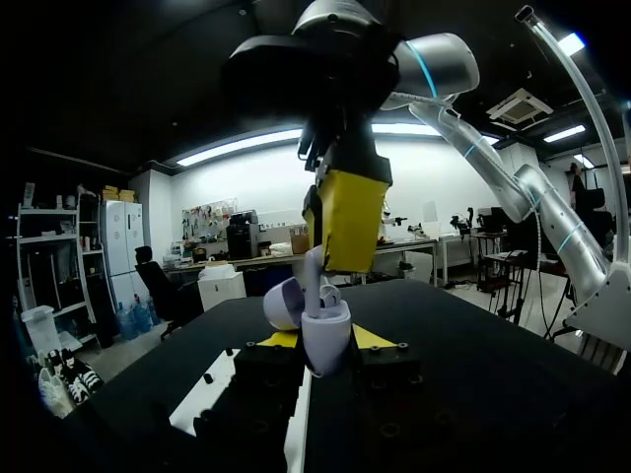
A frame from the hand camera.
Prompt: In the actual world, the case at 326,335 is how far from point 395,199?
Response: Approximately 328 centimeters

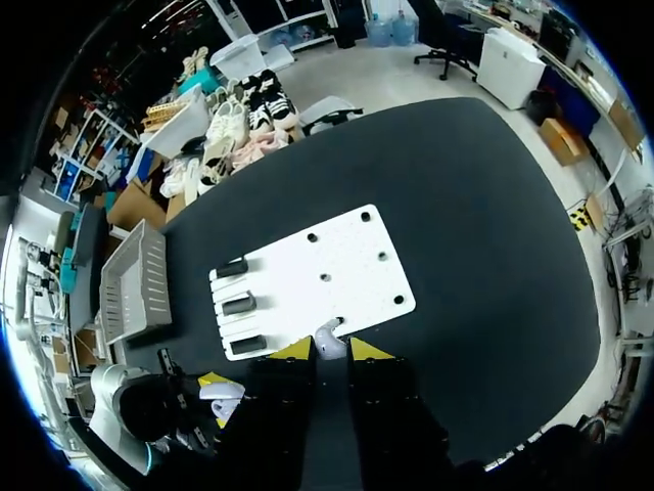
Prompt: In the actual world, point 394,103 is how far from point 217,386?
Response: Approximately 183 centimeters

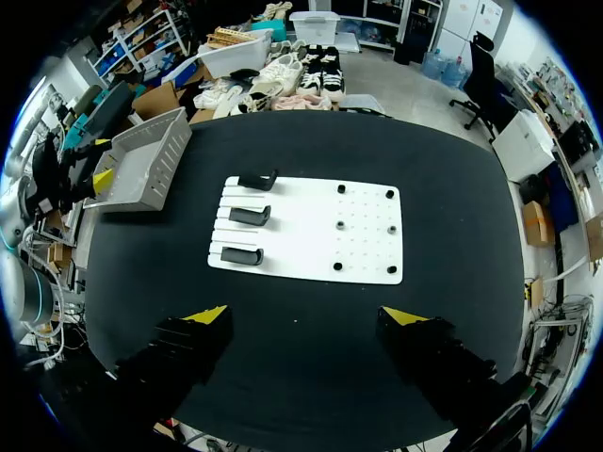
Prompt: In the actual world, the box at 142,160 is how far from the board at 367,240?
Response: Approximately 60 centimeters

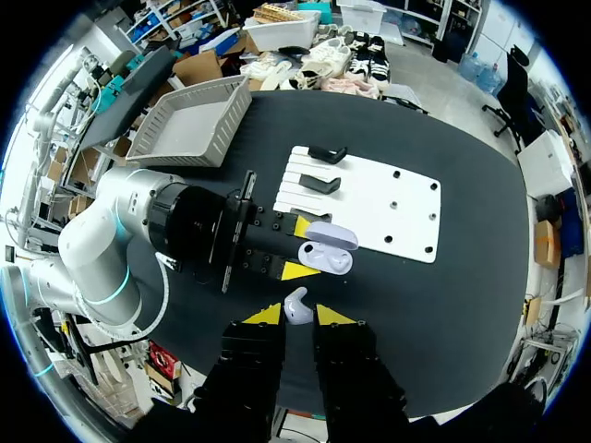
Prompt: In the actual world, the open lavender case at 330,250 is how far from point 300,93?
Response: Approximately 42 centimeters

